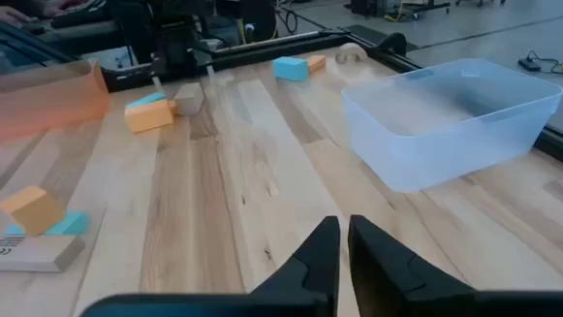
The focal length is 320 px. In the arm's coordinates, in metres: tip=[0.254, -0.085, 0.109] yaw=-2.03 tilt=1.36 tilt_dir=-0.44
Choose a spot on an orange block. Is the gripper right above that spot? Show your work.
Orange block: at (35, 211)
Spot straight below the gripper: below the picture
Gap right in the picture ≈ -0.264 m
Gap up in the picture ≈ 0.132 m
Picture right, in the arm's axes = (cos(yaw), sin(yaw)) = (cos(-2.03), sin(-2.03)) = (-0.443, -0.896)
Picture up, in the arm's axes = (-sin(yaw), cos(yaw)) = (0.896, -0.443)
Move = gap right × picture right + gap up × picture up = -0.264 × (-0.443, -0.896) + 0.132 × (0.896, -0.443) = (0.235, 0.178) m
New position = tip + move = (0.254, -0.085) + (0.235, 0.178) = (0.489, 0.093) m
Distance to move = √(0.235² + 0.178²) = 0.295 m
Lined up (within 0.02 m)? 0.295 ≥ 0.02, so no
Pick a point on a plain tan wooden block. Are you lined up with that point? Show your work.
Plain tan wooden block: at (46, 252)
Spot straight below the gripper: below the picture
Gap right in the picture ≈ -0.248 m
Gap up in the picture ≈ 0.105 m
Picture right, in the arm's axes = (cos(yaw), sin(yaw)) = (cos(-2.03), sin(-2.03)) = (-0.443, -0.896)
Picture up, in the arm's axes = (-sin(yaw), cos(yaw)) = (0.896, -0.443)
Move = gap right × picture right + gap up × picture up = -0.248 × (-0.443, -0.896) + 0.105 × (0.896, -0.443) = (0.204, 0.176) m
New position = tip + move = (0.254, -0.085) + (0.204, 0.176) = (0.458, 0.091) m
Distance to move = √(0.204² + 0.176²) = 0.269 m
Lined up (within 0.02 m)? 0.269 ≥ 0.02, so no
